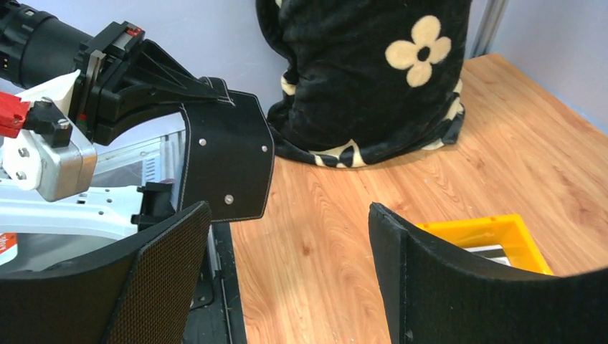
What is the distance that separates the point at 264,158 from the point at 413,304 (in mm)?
252

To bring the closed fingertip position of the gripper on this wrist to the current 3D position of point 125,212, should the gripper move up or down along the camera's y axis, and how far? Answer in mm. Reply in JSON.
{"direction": "down", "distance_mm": 34}

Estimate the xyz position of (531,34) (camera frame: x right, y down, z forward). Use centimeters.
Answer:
(48.7, -28.6, 64.5)

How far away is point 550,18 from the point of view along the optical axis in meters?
0.60

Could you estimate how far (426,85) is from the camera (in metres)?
0.48

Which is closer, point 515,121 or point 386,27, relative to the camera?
point 386,27

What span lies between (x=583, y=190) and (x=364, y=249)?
373mm

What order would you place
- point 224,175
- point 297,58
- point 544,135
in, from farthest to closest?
point 544,135, point 297,58, point 224,175

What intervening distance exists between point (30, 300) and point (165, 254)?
0.05m

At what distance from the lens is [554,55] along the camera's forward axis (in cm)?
61.2

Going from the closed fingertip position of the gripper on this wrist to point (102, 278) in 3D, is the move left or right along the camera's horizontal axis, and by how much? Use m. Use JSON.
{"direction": "left", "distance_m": 0.039}

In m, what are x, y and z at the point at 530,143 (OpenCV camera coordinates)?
(0.427, -0.050, 0.570)

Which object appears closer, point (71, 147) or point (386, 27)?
point (71, 147)

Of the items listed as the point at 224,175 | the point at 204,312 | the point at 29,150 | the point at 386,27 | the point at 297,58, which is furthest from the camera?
the point at 297,58

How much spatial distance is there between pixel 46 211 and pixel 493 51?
93.1 cm

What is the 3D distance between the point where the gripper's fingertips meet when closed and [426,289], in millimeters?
79

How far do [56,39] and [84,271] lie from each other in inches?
8.95

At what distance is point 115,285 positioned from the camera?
7.4 centimetres

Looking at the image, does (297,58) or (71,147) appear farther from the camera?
(297,58)

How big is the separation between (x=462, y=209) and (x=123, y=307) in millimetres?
530

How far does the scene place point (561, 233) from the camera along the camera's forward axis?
0.46m

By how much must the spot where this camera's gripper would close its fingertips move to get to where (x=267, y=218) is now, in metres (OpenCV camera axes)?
(-0.054, 0.066, 0.392)

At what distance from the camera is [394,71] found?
45.4 cm

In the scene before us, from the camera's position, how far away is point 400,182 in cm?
55.3

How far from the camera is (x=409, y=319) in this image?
0.09 meters

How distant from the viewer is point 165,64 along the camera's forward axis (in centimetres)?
28.7

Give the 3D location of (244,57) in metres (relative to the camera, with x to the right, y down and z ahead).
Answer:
(-0.115, -0.227, 0.621)
